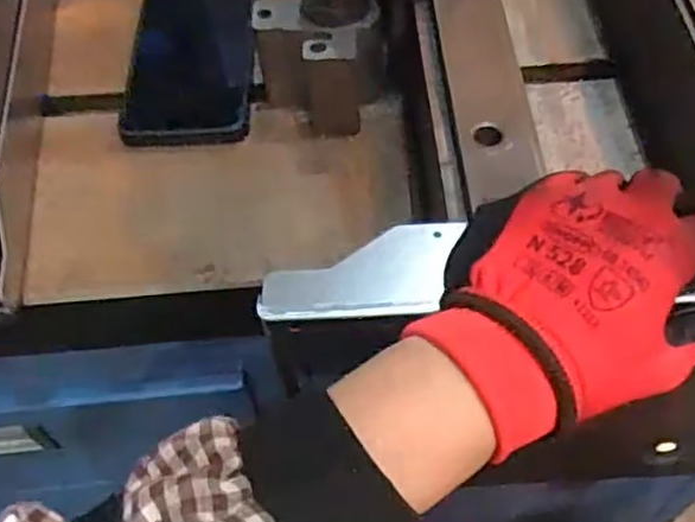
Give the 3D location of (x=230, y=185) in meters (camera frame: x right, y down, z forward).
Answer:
(-0.069, -0.045, 0.450)

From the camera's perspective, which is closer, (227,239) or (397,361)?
(397,361)

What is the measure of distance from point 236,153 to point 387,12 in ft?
0.41

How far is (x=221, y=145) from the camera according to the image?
46.9 cm

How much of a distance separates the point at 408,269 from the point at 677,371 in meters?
0.12

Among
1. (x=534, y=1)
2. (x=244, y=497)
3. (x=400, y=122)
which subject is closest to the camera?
(x=244, y=497)

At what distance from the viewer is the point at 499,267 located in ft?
0.87

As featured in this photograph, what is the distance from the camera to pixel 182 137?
1.555ft

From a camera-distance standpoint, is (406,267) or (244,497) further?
(406,267)

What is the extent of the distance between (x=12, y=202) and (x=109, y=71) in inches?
5.14

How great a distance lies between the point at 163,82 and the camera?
49.2 centimetres

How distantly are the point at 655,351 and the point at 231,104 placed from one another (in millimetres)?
320

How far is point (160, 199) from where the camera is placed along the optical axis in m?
0.45

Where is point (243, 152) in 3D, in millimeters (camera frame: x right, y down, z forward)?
(-63, -67, 464)

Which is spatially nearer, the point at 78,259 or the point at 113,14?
the point at 78,259

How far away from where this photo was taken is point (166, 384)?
509mm

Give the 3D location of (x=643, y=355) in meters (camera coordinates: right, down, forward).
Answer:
(0.105, 0.033, 0.252)

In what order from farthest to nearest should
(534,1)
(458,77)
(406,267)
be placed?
1. (534,1)
2. (458,77)
3. (406,267)

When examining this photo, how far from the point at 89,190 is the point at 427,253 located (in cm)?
23.5

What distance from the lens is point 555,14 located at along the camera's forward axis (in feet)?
1.72

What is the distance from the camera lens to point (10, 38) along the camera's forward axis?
18.33 inches

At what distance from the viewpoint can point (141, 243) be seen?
0.43m

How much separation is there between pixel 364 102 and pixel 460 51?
10.7 cm
